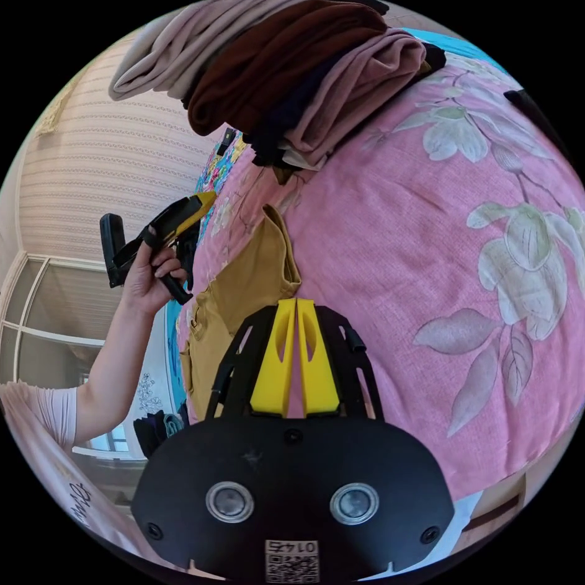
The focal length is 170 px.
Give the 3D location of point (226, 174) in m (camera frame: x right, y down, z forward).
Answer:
(-0.233, -0.419, 0.513)

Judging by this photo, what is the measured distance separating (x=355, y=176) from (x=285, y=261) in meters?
0.121

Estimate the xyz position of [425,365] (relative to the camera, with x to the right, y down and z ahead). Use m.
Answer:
(0.089, 0.048, 0.089)

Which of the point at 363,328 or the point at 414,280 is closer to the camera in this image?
the point at 414,280

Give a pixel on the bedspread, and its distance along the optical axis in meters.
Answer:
(430, 244), 0.096 meters

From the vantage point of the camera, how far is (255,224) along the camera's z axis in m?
0.288

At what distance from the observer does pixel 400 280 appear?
0.366ft

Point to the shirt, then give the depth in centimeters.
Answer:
[244,300], 27.5 centimeters

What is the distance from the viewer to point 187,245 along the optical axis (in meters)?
0.725

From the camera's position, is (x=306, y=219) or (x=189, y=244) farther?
(x=189, y=244)

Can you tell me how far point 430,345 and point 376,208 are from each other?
0.376 ft

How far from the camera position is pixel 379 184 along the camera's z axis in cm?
12.6

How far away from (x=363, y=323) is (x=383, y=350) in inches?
1.04

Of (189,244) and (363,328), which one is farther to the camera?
(189,244)

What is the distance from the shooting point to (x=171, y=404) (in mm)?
937

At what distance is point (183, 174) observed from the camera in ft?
3.730

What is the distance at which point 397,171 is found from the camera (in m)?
0.113

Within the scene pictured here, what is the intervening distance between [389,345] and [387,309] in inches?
1.04

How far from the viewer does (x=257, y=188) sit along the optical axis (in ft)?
0.979
